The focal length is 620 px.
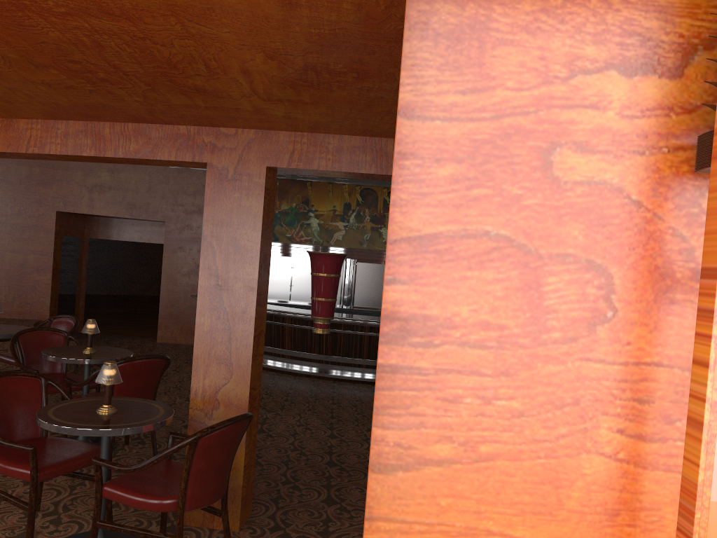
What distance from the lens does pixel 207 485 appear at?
2837 mm

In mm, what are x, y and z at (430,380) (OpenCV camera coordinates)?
(109, 156, 939)

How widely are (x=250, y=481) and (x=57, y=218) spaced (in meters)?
9.73

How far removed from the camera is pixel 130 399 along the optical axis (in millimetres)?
3381

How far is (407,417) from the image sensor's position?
3.09ft

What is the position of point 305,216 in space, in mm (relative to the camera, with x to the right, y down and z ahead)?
(-1099, -1278, 12906)

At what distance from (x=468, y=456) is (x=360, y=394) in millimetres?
8378

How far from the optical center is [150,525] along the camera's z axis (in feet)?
11.4

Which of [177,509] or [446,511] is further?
[177,509]

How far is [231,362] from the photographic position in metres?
3.47

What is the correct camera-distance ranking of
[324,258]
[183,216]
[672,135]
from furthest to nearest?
[183,216]
[324,258]
[672,135]

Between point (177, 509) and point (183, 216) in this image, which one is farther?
point (183, 216)

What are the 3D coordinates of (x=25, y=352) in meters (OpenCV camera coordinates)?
(-2.66, 0.59, 4.96)

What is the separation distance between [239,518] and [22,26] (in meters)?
2.65

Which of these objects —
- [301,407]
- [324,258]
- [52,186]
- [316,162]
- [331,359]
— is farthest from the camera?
[52,186]

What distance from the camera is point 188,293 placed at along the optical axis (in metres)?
12.6

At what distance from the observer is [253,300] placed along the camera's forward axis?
11.3ft

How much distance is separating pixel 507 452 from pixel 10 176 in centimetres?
1252

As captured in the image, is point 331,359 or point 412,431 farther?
point 331,359

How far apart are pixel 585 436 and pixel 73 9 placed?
1.83 m

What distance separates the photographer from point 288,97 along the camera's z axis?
2.67 m

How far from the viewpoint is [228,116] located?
124 inches

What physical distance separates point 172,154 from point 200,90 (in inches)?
35.9
